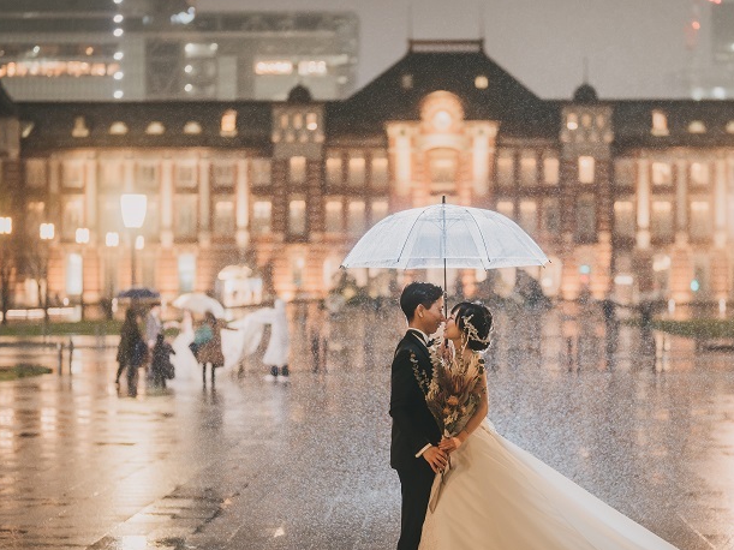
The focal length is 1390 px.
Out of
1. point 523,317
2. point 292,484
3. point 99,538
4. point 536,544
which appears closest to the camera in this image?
point 536,544

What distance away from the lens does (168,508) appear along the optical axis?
36.6 ft

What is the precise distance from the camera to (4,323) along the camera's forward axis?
55266mm

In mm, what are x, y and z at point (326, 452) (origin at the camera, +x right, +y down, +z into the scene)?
(-436, 1897, 14875)

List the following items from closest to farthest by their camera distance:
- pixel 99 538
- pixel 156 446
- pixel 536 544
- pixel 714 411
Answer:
pixel 536 544 < pixel 99 538 < pixel 156 446 < pixel 714 411

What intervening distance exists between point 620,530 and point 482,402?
1073 millimetres

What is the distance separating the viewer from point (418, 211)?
1005cm

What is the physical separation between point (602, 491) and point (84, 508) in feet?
14.2

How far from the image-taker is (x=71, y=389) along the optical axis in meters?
24.3

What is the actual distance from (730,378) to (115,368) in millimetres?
13389

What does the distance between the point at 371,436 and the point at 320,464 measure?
8.22 feet

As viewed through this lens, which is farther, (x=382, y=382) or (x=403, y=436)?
(x=382, y=382)

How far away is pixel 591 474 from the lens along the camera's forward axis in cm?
1291

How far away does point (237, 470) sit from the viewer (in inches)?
530

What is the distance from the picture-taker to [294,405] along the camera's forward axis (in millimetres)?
20685

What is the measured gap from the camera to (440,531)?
6795 mm

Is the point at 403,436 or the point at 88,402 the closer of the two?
the point at 403,436

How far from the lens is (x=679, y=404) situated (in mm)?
20384

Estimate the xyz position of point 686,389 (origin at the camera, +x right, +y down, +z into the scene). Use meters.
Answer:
(5.38, 1.93, 23.06)

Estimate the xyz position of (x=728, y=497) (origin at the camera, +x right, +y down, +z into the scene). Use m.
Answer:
(3.04, 1.88, 11.48)

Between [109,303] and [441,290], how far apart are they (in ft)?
201

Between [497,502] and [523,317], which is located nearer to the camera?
[497,502]

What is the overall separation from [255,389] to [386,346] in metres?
13.9
